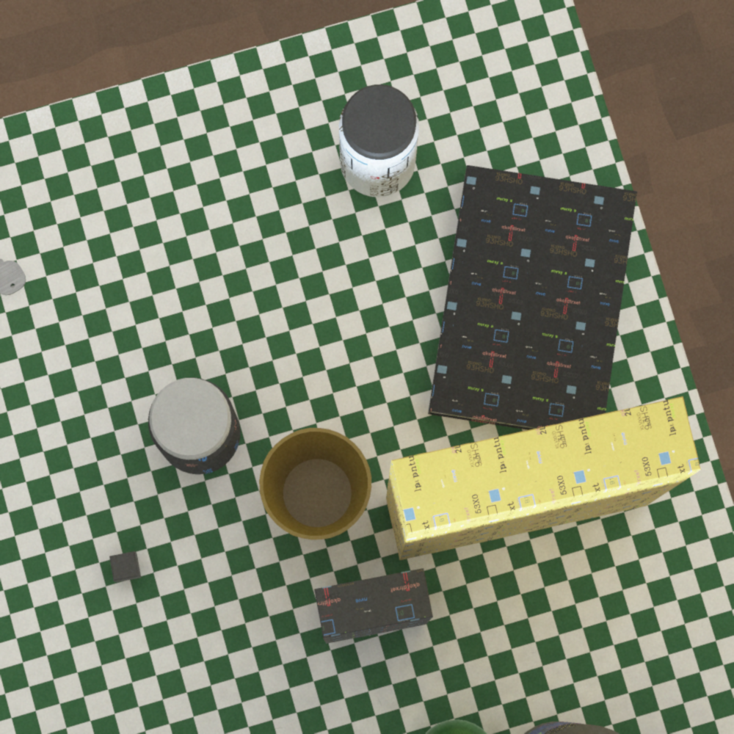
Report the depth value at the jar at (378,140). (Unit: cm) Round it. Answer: 171 centimetres
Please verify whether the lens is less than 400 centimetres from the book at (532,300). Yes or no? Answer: yes
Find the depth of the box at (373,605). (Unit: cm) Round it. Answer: 162 centimetres
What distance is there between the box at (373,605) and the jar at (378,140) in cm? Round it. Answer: 37 centimetres
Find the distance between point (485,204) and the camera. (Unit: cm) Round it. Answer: 182 centimetres
